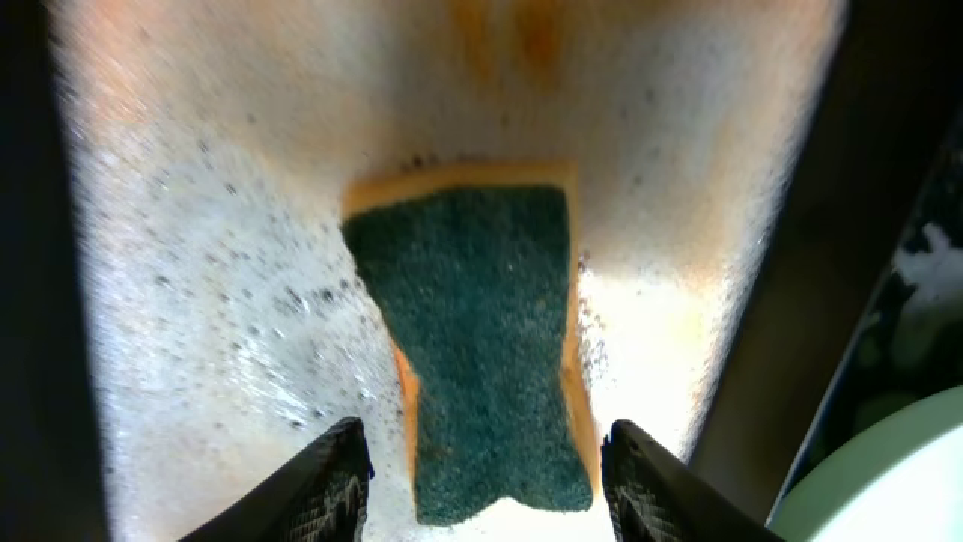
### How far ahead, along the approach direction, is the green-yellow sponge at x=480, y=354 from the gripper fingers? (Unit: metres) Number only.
0.022

